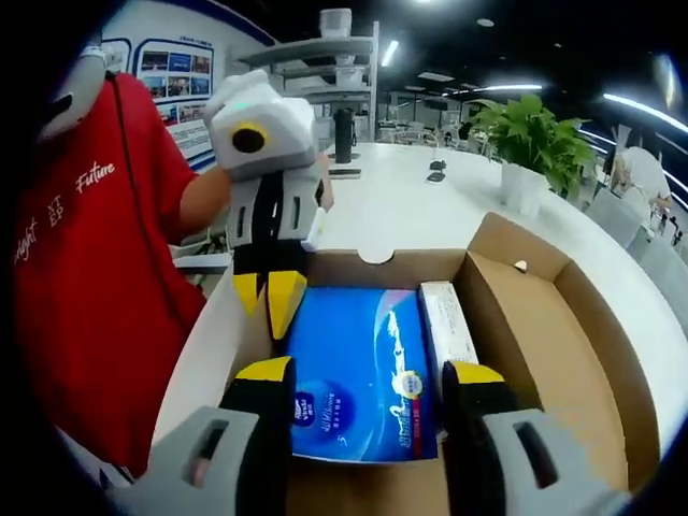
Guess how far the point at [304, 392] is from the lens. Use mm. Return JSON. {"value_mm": 108}
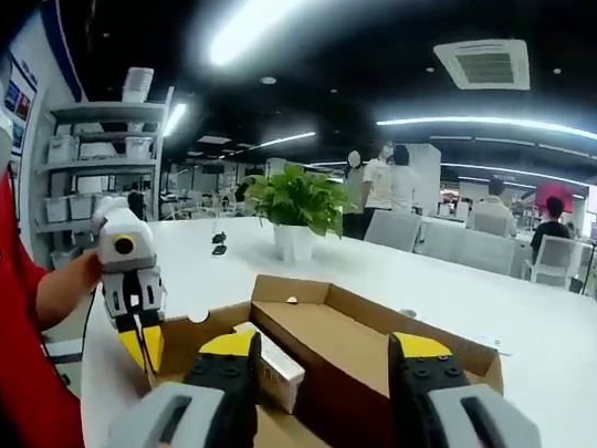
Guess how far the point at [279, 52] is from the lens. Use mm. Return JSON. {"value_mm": 2426}
